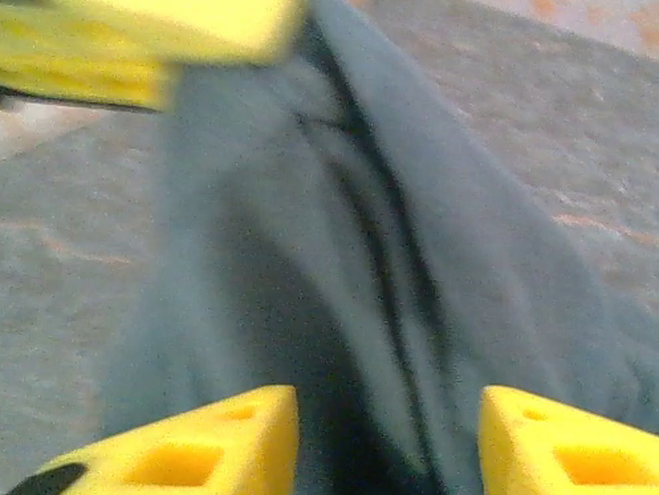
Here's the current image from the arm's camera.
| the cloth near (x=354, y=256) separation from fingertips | 3.2 centimeters |
